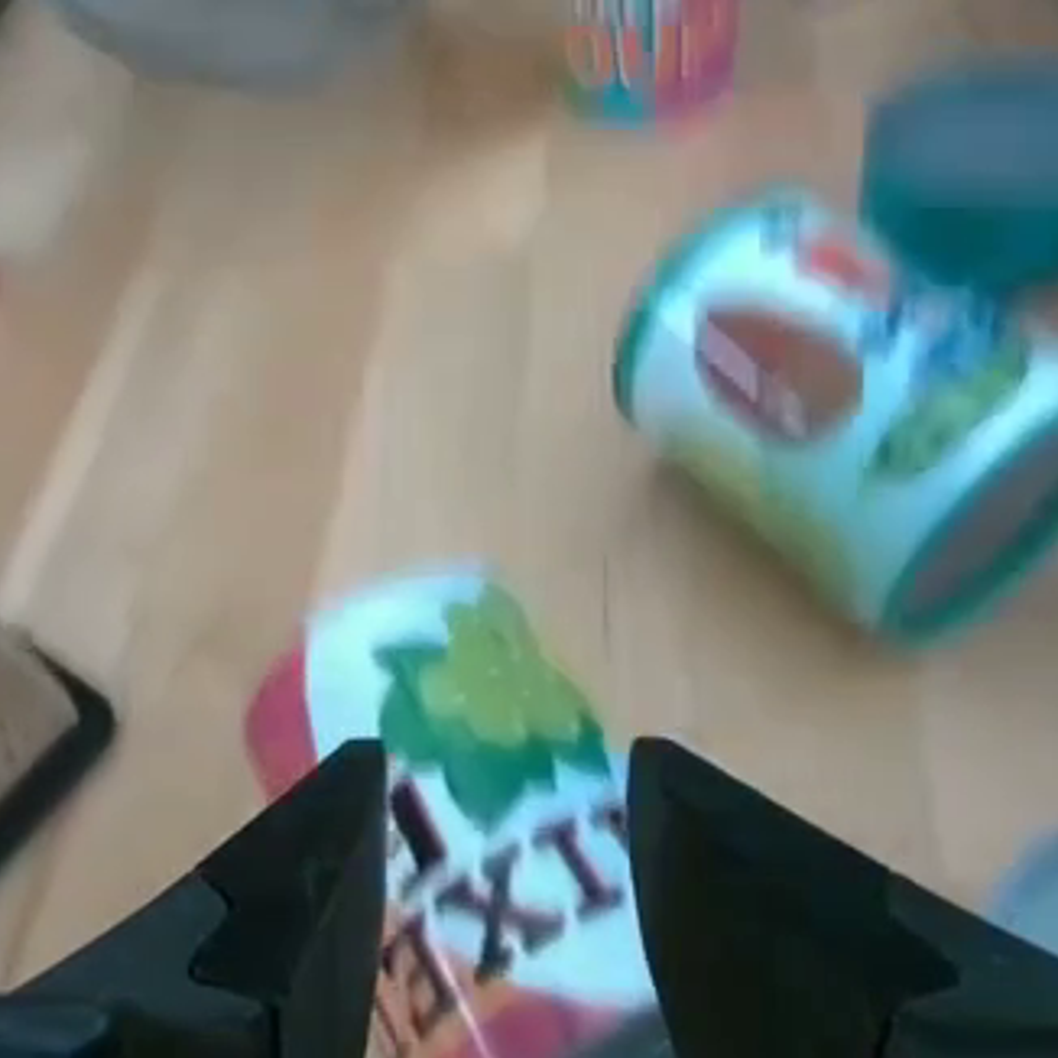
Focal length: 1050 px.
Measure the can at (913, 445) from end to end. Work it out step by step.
Physical size: about 10.2 cm
Opposite edges: (665, 264), (1054, 547)
Size in the image = sqrt((1054 - 665)^2 + (547 - 264)^2) = 481 px
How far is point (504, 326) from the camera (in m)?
0.316
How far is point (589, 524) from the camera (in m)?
0.265
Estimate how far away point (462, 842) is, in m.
0.156
